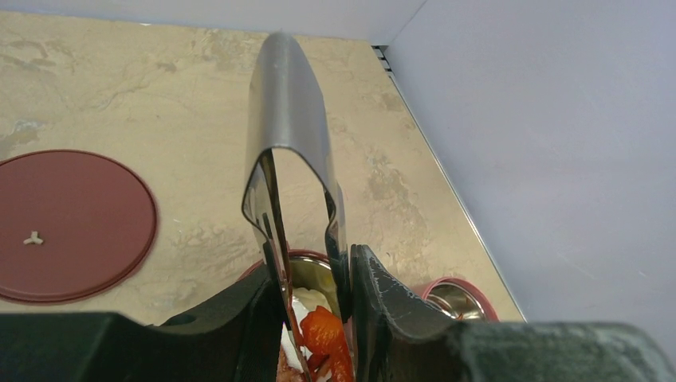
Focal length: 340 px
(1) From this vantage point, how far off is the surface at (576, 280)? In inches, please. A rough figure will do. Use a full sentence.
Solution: The distance from the camera to the surface at (576, 280) is 22 in.
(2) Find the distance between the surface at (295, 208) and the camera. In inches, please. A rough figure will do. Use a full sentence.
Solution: From where the picture was taken, the surface at (295, 208) is about 17 in away.
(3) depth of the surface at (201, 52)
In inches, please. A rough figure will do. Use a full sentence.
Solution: The depth at the surface at (201, 52) is 18 in.
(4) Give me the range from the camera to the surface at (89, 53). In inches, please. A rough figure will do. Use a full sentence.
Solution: The distance between the lens and the surface at (89, 53) is 15 in.
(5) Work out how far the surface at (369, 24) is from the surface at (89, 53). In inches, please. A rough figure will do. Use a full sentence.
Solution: Measured point to point, the surface at (369, 24) and the surface at (89, 53) are 18 in apart.
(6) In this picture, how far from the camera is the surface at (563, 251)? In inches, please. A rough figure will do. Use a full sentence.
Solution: Measured from the camera, the surface at (563, 251) is 22 in away.
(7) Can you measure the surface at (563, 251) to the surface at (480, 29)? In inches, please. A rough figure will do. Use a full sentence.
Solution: The vector from the surface at (563, 251) to the surface at (480, 29) has a length of 16 in.
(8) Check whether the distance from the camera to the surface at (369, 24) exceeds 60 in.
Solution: No
